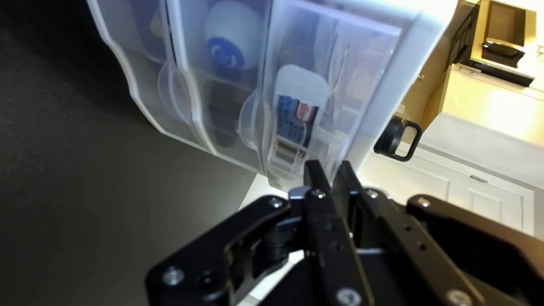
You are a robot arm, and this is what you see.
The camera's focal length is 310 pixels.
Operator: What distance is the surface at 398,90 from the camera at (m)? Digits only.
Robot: 0.130
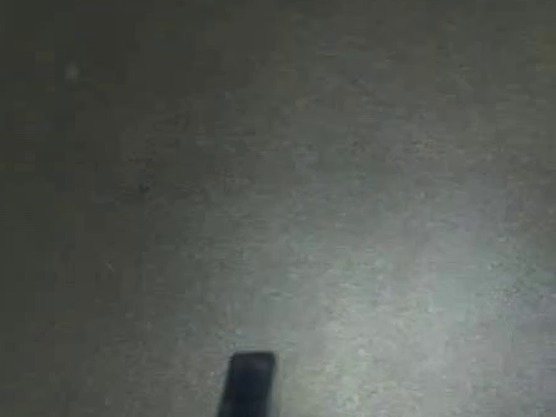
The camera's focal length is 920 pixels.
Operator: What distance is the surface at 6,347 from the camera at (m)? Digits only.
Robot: 0.373
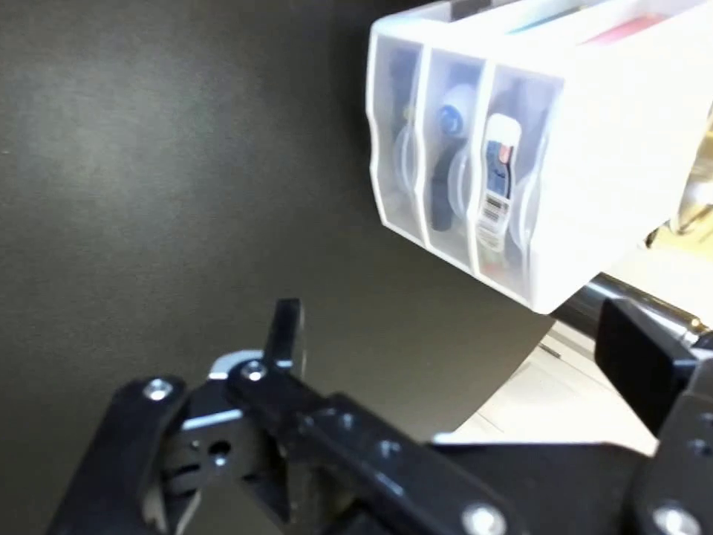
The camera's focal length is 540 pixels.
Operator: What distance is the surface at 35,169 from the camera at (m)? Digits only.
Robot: 0.298
